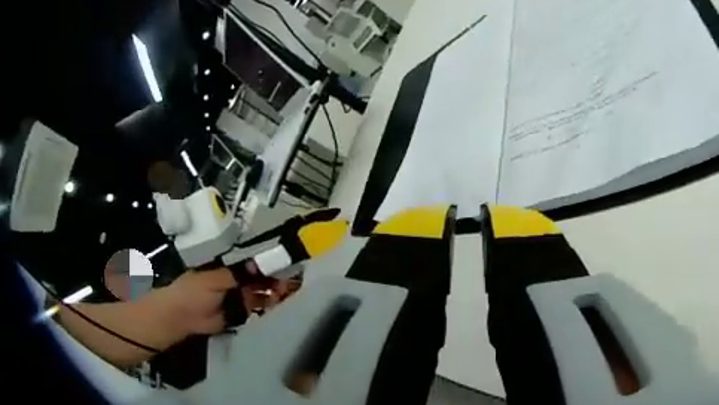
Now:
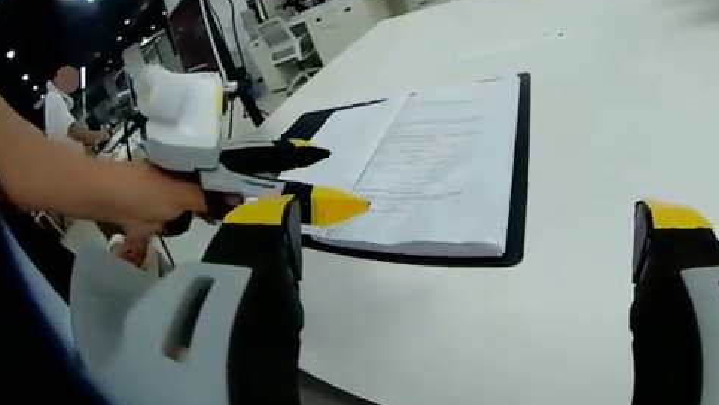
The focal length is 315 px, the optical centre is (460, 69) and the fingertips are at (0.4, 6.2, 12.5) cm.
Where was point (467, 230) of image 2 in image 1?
[700, 118]
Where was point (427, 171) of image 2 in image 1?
[594, 65]
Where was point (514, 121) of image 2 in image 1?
out of view
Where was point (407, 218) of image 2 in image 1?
[601, 138]
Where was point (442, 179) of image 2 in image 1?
[621, 65]
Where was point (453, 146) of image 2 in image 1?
[609, 20]
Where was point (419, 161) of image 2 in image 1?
[575, 58]
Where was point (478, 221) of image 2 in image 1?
[705, 98]
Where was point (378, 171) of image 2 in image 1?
[528, 96]
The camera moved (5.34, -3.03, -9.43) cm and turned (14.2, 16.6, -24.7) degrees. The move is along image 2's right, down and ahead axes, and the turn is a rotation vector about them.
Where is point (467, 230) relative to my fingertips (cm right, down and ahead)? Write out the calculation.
Match in image 1: (700, 118)
Lens distortion: too large to triangulate
Estimated depth ≈ 24.1 cm
Right of the camera ≈ 0.6 cm
Down from the camera ≈ 13.7 cm
From the fingertips = (right, down, depth) − fingertips = (0.6, 13.7, 24.1) − (0.4, 6.2, 12.5) = (0.2, 7.5, 11.6) cm
Between the fingers? no
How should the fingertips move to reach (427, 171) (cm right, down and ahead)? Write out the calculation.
Match in image 1: (594, 65)
Lens distortion: too large to triangulate
Estimated depth ≈ 33.4 cm
Right of the camera ≈ -3.7 cm
Down from the camera ≈ 11.4 cm
From the fingertips = (right, down, depth) − fingertips = (-3.7, 11.4, 33.4) − (0.4, 6.2, 12.5) = (-4.1, 5.2, 20.9) cm
Between the fingers? no
